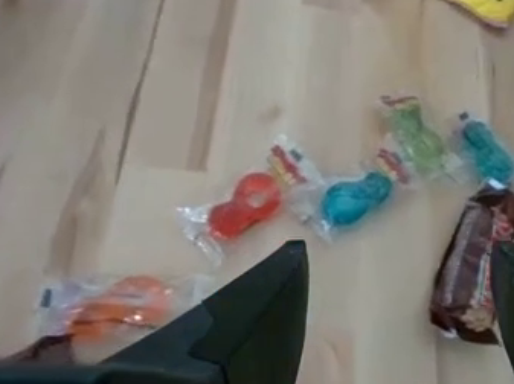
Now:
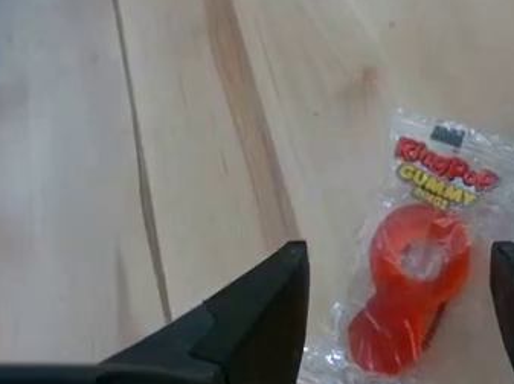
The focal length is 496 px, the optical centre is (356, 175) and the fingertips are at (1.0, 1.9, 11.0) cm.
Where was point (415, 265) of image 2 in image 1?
[253, 198]
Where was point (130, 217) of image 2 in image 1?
[119, 111]
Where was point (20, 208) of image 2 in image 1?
[52, 71]
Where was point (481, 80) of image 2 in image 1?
[323, 140]
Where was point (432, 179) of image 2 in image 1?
[280, 167]
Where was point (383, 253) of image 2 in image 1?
[243, 188]
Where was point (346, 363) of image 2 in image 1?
[202, 223]
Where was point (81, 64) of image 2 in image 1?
[126, 14]
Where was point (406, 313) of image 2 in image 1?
[239, 215]
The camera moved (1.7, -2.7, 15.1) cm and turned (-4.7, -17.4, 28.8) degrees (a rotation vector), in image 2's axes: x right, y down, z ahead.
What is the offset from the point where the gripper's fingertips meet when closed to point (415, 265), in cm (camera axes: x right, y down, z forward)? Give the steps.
Match in image 1: (253, 198)
Lens distortion: small
Without the rotation = (253, 198) rotated by (4.7, 17.4, -28.8) degrees = (413, 168)
Disparity in y = 168 - 265 = -97 px
Pixels from centre = 168 - 175 = -7 px
Depth = (focal length × move down - pixels from centre × move ahead) / disparity = (496 × (-2.7) - (-7) × 15.1) / (-97) = (-1339.2 - (-105.7)) / (-97) = -1233.5 / (-97) = 12.7 cm
Right of the camera = (x - centre x) × depth / focal length = (415 - 356) × 12.7 / 496 = 1.5 cm
Down from the camera = (y - centre y) × depth / focal length = (265 - 175) × 12.7 / 496 = 2.3 cm
Offset = (right, down, depth) - fingertips = (1.5, 2.3, 12.7) - (1.0, 1.9, 11.0) = (0.5, 0.4, 1.7) cm
Between the fingers? no
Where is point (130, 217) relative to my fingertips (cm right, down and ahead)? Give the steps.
Match in image 1: (119, 111)
Lens distortion: small
Without the rotation = (119, 111) rotated by (4.7, 17.4, -28.8) degrees = (268, 155)
Disparity in x = 268 - 130 = 138 px
Pixels from centre = 268 - 356 = -88 px
Depth = (focal length × move right - pixels from centre × move ahead) / disparity = (496 × 1.7 - (-88) × 15.1) / 138 = (843.2 - (-1328.8)) / 138 = 2172 / 138 = 15.7 cm
Right of the camera = (x - centre x) × depth / focal length = (130 - 356) × 15.7 / 496 = -7.2 cm
Down from the camera = (y - centre y) × depth / focal length = (217 - 175) × 15.7 / 496 = 1.3 cm
Offset = (right, down, depth) - fingertips = (-7.2, 1.3, 15.7) - (1.0, 1.9, 11.0) = (-8.2, -0.6, 4.7) cm
Between the fingers? no
